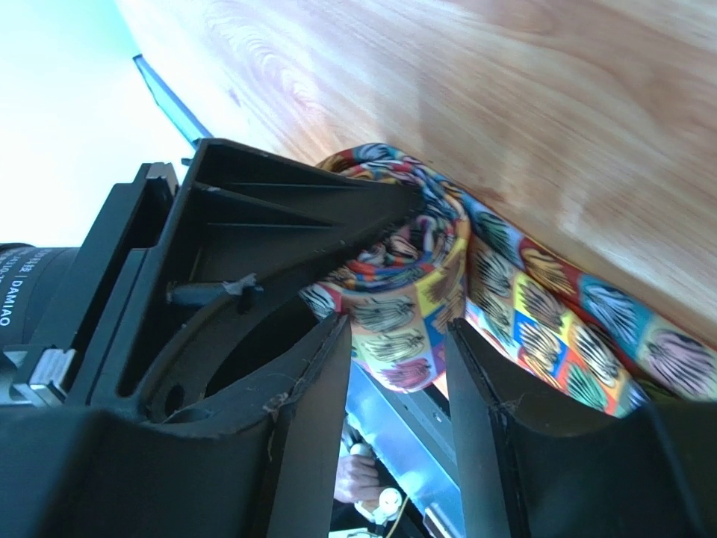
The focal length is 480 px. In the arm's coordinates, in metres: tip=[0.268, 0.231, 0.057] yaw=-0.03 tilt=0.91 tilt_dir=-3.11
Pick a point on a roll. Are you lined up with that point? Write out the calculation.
Roll: pixel (408, 264)
Going straight down, the gripper lands at: (453, 283)
Error right in the picture: about -0.014 m
Error up in the picture: about 0.003 m
Picture right, in the arm's axes = (cos(yaw), sin(yaw)) = (cos(-0.03), sin(-0.03)) = (1.000, -0.030)
Picture up, in the arm's axes = (-sin(yaw), cos(yaw)) = (0.030, 1.000)
Move = error right * picture right + error up * picture up = -0.014 * (1.000, -0.030) + 0.003 * (0.030, 1.000) = (-0.014, 0.003) m
New position = tip + move = (0.268, 0.231) + (-0.014, 0.003) = (0.254, 0.234) m
Length of the move = sqrt((-0.014)^2 + 0.003^2) = 0.014 m
Lined up (within 0.02 m)? 0.014 < 0.02, so yes
